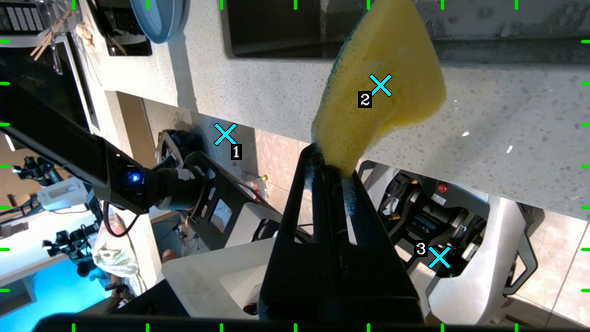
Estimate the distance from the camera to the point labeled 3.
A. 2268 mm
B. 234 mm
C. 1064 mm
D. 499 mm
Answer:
C.
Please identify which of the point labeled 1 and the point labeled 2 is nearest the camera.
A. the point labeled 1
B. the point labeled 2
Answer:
B.
